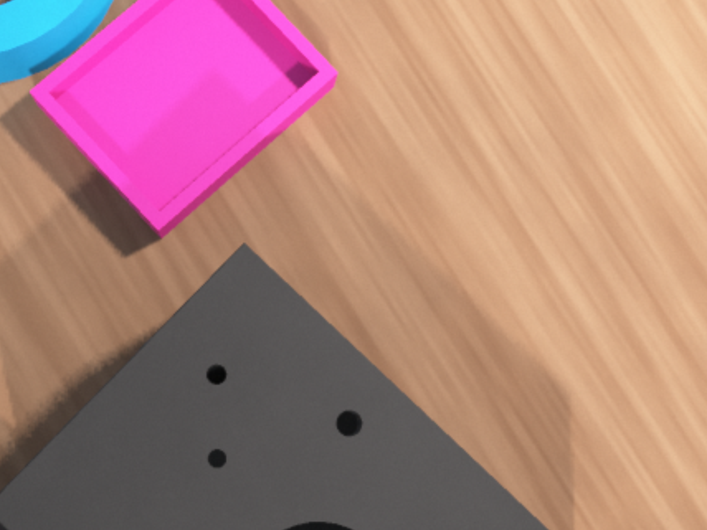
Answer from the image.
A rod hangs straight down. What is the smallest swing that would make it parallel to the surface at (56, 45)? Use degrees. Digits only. 0
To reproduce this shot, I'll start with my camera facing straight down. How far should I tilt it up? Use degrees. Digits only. 14
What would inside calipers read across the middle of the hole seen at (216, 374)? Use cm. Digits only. 0.6
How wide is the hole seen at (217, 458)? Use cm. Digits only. 0.6
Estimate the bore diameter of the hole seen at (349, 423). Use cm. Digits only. 0.8
